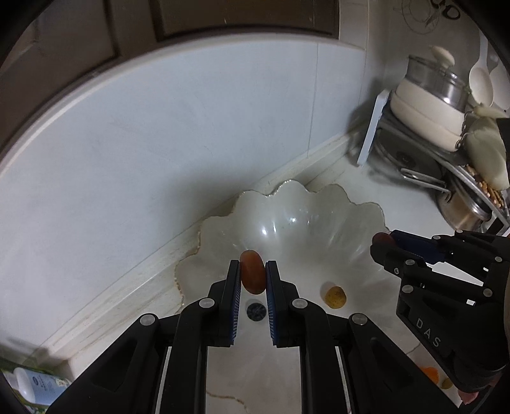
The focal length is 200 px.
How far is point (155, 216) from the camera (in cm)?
18.5
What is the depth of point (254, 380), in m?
0.16
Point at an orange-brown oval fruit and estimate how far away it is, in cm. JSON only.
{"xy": [252, 265], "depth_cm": 11.6}
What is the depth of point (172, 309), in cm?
22.7
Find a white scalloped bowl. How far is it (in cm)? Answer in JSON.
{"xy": [317, 236], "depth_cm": 26.3}
